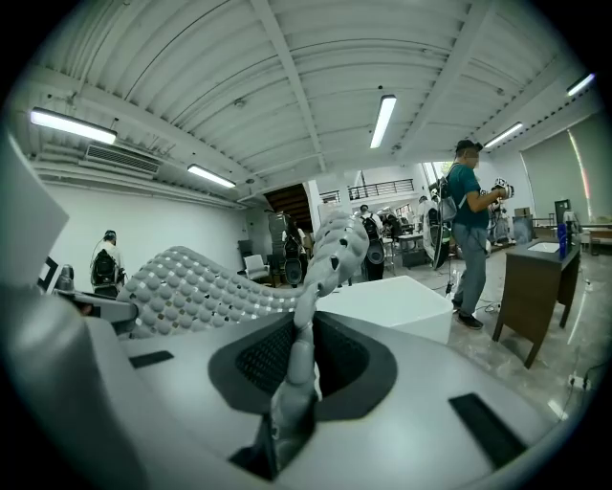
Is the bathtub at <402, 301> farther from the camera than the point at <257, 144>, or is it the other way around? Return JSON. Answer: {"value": "point at <257, 144>"}
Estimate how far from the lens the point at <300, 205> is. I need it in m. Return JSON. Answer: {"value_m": 4.611}
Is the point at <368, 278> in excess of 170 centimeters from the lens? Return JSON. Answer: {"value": true}
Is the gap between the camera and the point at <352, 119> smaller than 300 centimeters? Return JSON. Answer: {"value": true}
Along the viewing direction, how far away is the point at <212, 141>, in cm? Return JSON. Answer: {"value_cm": 177.6}
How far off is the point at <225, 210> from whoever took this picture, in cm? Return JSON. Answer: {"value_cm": 413.8}
